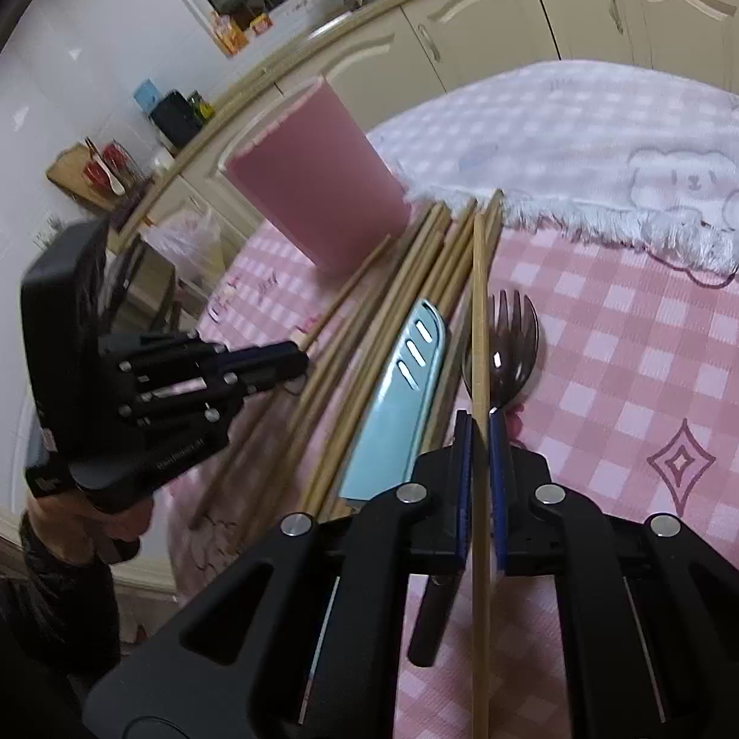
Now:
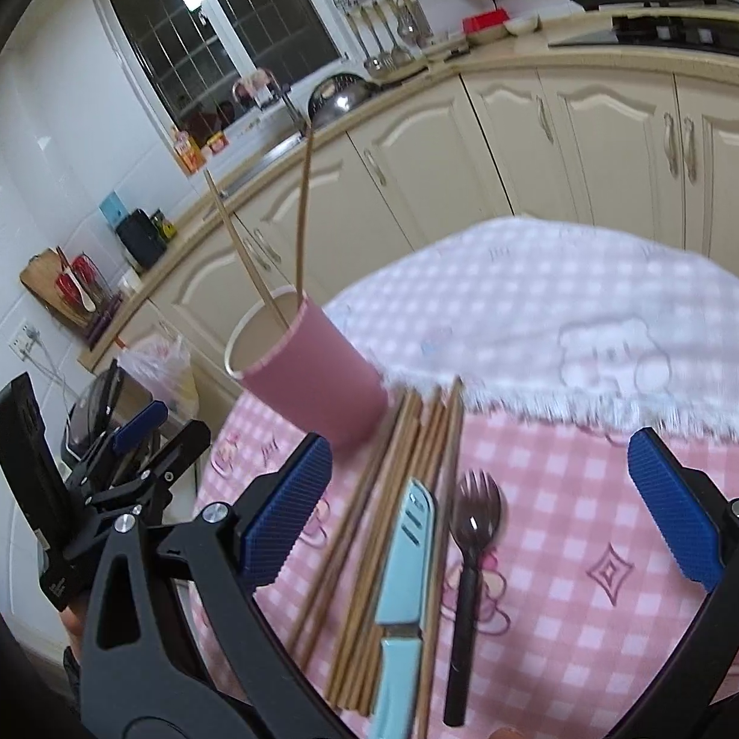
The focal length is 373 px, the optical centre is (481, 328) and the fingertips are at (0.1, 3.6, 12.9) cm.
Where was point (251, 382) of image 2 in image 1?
[239, 169]
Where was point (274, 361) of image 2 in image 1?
[269, 139]
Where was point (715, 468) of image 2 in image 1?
out of view
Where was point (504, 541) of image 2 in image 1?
[536, 398]
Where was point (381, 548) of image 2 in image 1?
[367, 394]
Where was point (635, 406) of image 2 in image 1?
[727, 239]
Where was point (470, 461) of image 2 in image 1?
[503, 284]
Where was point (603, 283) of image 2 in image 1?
[682, 118]
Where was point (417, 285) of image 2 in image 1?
[463, 111]
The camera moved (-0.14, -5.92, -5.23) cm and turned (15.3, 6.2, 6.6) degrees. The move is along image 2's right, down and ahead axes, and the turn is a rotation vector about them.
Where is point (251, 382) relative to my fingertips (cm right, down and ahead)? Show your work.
Match in image 1: (239, 169)
Lens distortion: too large to triangulate
Depth by eye: about 20.1 cm
Right of the camera: about -14.5 cm
Down from the camera: about 3.4 cm
From the fingertips = (right, down, depth) - fingertips = (-14.5, 3.4, 20.1) - (0.1, 3.6, 12.9) = (-14.6, -0.2, 7.2) cm
If I closed now, would that point be between the fingertips? no
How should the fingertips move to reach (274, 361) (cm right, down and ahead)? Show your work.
Match in image 1: (269, 139)
Lens distortion: too large to triangulate
Depth by eye: about 20.0 cm
Right of the camera: about -12.5 cm
Down from the camera: about 2.0 cm
From the fingertips = (right, down, depth) - fingertips = (-12.5, 2.0, 20.0) - (0.1, 3.6, 12.9) = (-12.6, -1.6, 7.1) cm
If I closed now, would that point be between the fingertips? no
